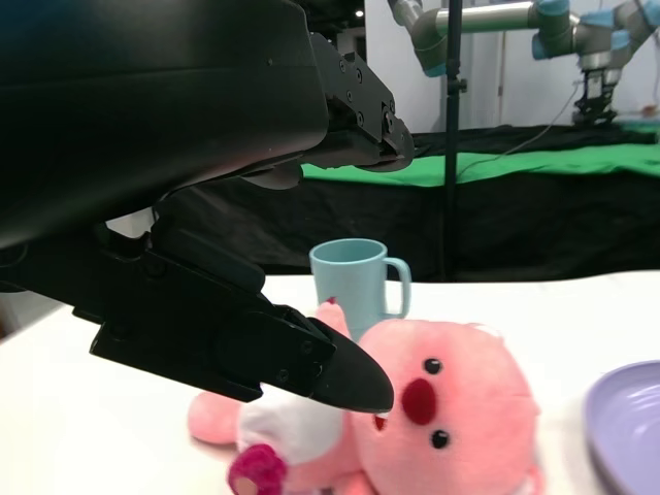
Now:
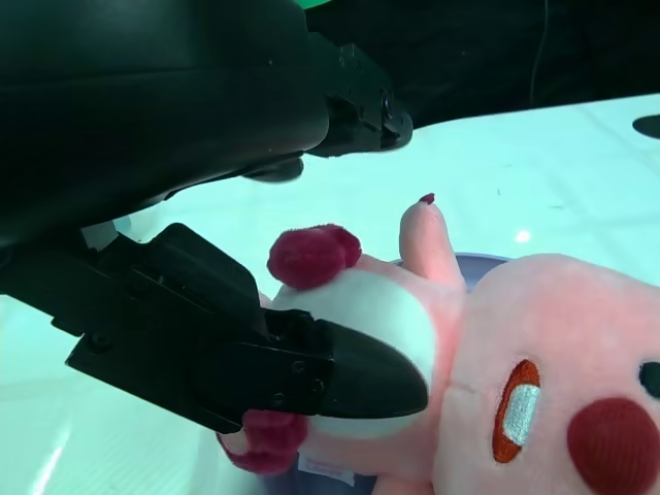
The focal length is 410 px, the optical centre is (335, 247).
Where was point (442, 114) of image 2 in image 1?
[594, 271]
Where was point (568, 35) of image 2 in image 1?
out of view
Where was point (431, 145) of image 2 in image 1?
[622, 289]
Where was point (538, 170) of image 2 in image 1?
out of view
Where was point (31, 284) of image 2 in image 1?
on the gripper
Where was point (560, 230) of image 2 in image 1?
out of view
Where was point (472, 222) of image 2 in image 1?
out of view
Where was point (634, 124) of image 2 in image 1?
out of view
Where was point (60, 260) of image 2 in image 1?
on the gripper
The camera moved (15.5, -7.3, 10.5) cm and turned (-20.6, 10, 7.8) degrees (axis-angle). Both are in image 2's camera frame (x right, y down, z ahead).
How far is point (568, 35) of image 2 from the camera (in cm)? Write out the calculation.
In image 1: out of view, so can't triangulate
Depth ≈ 63.3 cm
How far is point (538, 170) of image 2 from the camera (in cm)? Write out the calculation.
In image 1: out of view, so can't triangulate
Depth ≈ 37.6 cm
